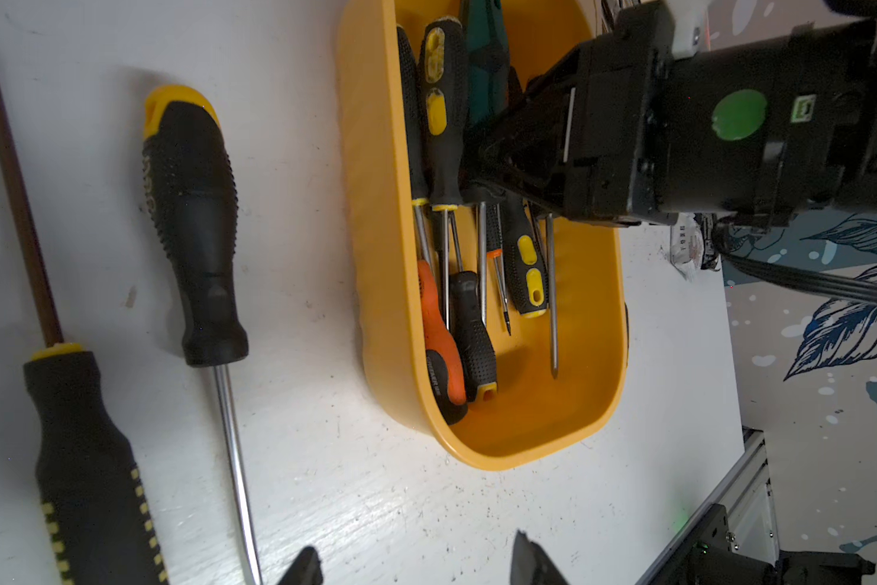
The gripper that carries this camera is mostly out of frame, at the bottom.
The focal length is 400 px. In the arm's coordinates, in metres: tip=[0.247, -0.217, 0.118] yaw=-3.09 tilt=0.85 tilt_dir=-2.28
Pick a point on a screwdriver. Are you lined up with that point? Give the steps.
Screwdriver: at (95, 503)
Where the gripper would land if lowered vertically: (273, 479)
Gap right in the picture ≈ -0.062 m
Gap up in the picture ≈ 0.006 m (measured parallel to the ground, though from here the point appears below the landing spot)
Picture right, in the arm's axes = (cos(yaw), sin(yaw)) = (cos(-3.09), sin(-3.09)) = (-0.999, -0.052)
Picture up, in the arm's axes = (-sin(yaw), cos(yaw)) = (0.052, -0.999)
Move = gap right × picture right + gap up × picture up = -0.062 × (-0.999, -0.052) + 0.006 × (0.052, -0.999) = (0.062, -0.003) m
Goal = tip + move = (0.247, -0.217) + (0.062, -0.003) = (0.309, -0.220) m
Distance to move = √(0.062² + (-0.003)²) = 0.062 m
Lined up (within 0.02 m)? 0.062 ≥ 0.02, so no
